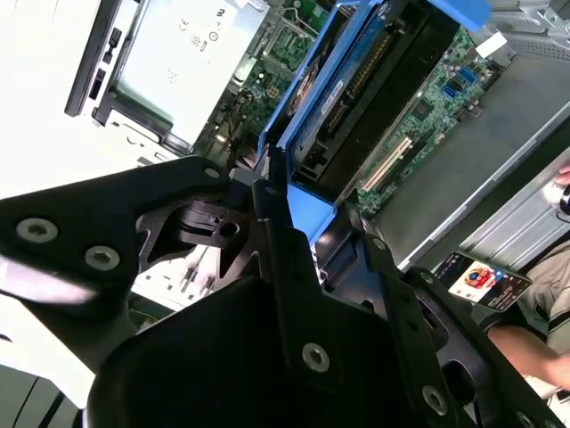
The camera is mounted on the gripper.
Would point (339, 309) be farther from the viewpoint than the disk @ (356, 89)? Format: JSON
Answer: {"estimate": false}
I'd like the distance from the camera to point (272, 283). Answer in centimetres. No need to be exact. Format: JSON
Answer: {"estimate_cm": 8}
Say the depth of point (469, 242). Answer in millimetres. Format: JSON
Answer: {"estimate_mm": 539}
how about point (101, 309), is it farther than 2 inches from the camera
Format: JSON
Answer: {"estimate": true}
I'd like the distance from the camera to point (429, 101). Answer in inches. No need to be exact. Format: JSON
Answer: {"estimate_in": 16}
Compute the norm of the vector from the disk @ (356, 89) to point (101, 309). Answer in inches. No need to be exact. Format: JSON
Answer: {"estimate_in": 4}
